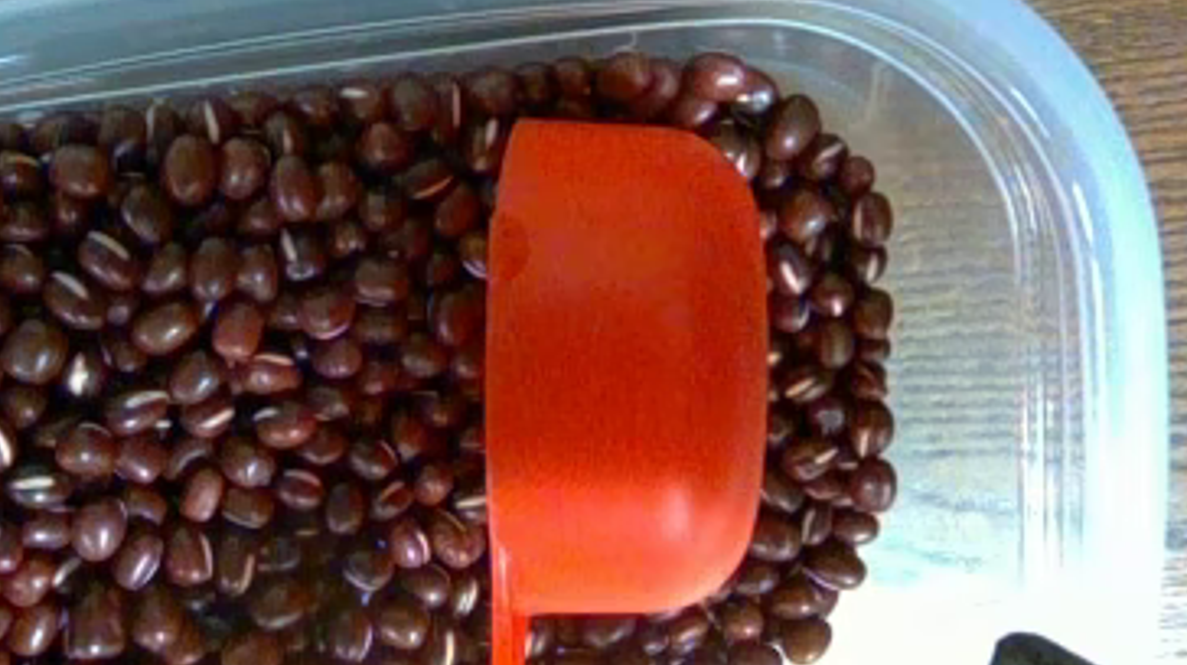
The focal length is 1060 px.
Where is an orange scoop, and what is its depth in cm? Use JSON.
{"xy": [627, 291], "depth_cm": 10.5}
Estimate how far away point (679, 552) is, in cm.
10.9
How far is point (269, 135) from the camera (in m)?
0.122
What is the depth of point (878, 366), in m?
0.140
